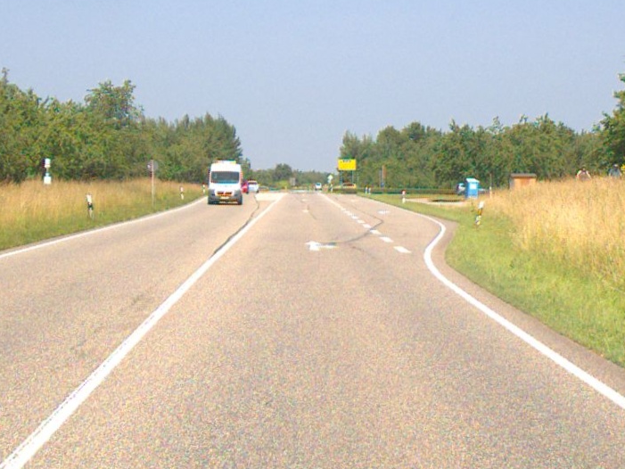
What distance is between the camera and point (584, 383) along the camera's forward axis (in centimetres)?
1126

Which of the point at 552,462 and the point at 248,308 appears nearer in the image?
the point at 552,462

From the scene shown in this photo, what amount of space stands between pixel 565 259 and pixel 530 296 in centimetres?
848

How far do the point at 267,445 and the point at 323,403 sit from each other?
1664 millimetres

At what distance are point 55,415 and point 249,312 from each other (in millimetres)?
7510

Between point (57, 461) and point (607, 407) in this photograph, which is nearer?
point (57, 461)

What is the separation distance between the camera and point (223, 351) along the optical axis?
1309cm

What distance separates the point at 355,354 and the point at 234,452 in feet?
15.5

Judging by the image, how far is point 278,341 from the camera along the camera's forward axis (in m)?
14.1

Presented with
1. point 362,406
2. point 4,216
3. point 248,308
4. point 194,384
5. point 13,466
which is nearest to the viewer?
point 13,466

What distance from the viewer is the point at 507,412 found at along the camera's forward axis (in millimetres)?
9907

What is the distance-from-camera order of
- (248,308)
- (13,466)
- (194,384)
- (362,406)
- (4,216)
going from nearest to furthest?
(13,466) < (362,406) < (194,384) < (248,308) < (4,216)

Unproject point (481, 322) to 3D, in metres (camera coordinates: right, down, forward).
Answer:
(1.90, 0.94, 16.17)

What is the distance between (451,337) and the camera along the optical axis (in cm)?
1456

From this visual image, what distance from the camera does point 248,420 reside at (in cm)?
941

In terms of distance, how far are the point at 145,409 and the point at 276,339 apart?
4590mm

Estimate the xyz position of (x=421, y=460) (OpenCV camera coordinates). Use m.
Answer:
(0.61, 1.20, 8.10)

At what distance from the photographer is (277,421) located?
369 inches

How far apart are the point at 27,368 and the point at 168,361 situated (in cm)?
119

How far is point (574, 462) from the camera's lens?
803 centimetres

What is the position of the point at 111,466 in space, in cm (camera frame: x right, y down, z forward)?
(-109, 119, 782)

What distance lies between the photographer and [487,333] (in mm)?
14985

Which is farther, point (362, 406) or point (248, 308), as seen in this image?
point (248, 308)
